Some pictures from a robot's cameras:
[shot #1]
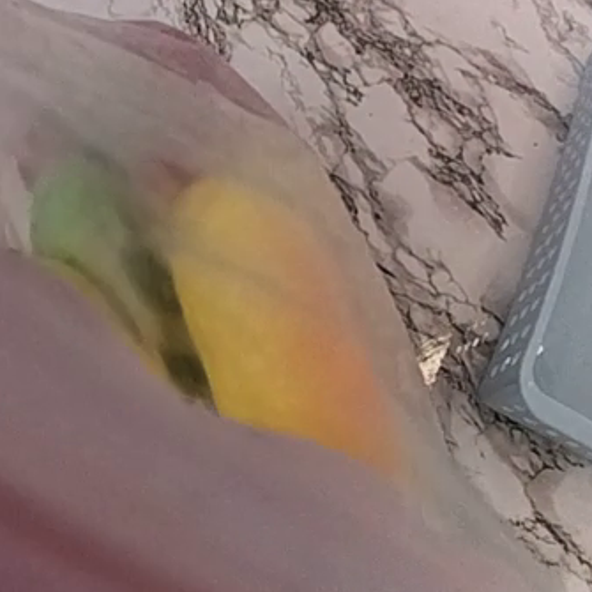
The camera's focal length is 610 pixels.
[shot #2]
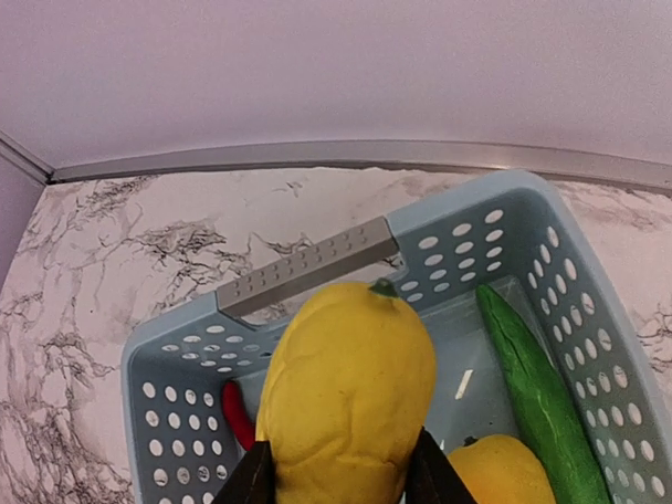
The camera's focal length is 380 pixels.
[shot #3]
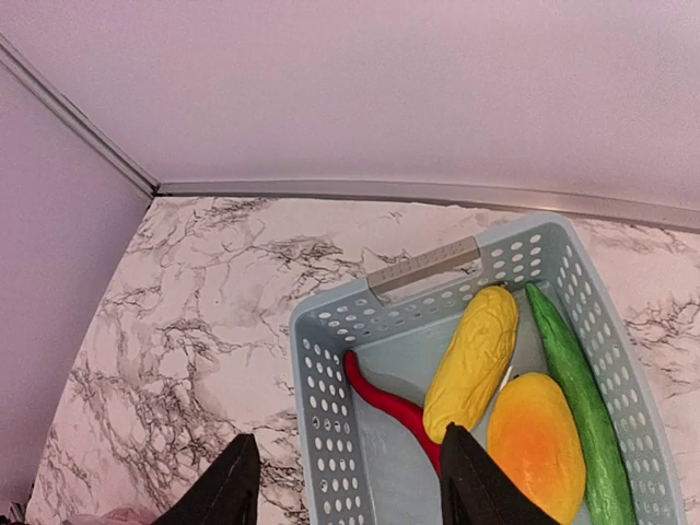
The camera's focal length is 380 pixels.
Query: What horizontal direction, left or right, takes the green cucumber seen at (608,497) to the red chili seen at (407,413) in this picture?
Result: left
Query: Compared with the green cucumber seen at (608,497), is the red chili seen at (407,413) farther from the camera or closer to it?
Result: farther
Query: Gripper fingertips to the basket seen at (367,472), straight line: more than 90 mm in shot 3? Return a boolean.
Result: true
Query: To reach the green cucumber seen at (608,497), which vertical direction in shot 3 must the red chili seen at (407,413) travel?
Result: down
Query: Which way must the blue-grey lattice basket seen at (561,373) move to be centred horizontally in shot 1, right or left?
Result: left
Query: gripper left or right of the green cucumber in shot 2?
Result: left
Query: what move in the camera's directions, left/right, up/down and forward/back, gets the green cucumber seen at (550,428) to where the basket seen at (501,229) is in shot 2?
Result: left by 26 mm; up by 89 mm; forward by 12 mm
